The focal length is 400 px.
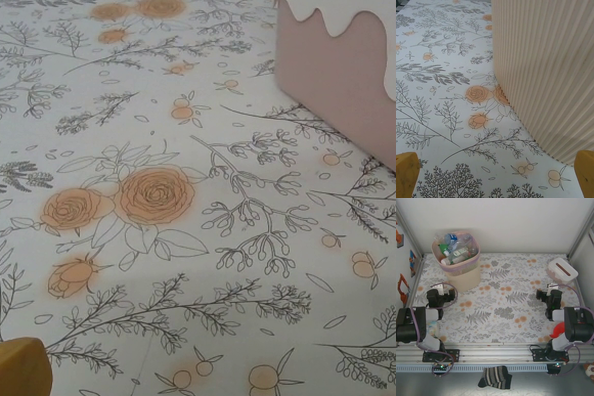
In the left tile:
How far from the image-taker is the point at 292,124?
0.237 meters

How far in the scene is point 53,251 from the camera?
0.192m

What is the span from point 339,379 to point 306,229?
0.069 meters

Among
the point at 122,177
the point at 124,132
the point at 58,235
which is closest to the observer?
the point at 58,235

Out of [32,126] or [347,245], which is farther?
[32,126]

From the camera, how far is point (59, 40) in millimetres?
312

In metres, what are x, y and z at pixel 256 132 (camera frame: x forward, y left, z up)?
(0.235, -0.034, 0.038)

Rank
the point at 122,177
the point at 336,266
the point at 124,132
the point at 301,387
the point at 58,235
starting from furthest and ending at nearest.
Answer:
the point at 124,132, the point at 122,177, the point at 58,235, the point at 336,266, the point at 301,387

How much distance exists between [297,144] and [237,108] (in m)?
0.047

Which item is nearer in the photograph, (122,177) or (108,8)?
(122,177)

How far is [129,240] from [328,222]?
95 millimetres

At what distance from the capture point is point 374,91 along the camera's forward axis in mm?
187

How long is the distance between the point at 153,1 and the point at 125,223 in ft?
0.751

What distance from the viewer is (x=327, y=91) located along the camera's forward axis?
8.49 inches

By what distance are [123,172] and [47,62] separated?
125 millimetres

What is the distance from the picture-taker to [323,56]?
0.206 meters

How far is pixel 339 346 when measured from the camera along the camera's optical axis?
0.497ft

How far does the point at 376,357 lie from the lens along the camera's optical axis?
5.79 inches

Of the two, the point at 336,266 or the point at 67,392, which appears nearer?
the point at 67,392

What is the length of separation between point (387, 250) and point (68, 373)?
0.144 m

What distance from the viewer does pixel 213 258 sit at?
182 mm

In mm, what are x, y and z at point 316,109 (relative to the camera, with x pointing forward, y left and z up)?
(232, -70, 52)

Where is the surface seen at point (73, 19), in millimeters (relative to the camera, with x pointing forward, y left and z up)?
(330, 96, 138)
